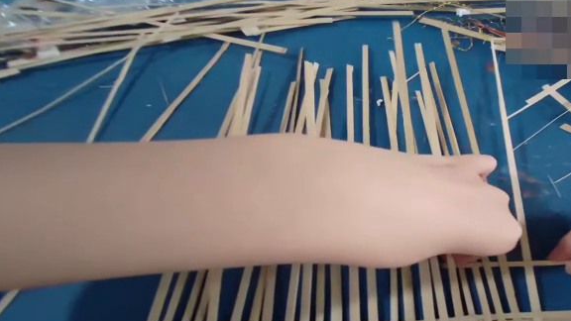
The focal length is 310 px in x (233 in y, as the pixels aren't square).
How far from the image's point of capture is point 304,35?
0.350m

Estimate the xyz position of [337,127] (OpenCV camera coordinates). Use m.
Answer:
(0.041, -0.036, 0.260)

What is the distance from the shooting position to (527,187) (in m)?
0.175

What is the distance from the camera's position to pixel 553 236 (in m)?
0.146

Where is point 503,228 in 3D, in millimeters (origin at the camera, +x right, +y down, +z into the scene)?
(84, 37, 103)

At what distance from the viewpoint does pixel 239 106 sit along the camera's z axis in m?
0.266

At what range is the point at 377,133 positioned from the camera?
0.809 feet

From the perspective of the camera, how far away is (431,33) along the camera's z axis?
12.13 inches

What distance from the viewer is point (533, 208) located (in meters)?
0.163

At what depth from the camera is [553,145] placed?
0.609 feet

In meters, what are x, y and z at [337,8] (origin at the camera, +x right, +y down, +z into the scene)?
(0.057, -0.223, 0.358)

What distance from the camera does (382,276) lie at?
0.178 m
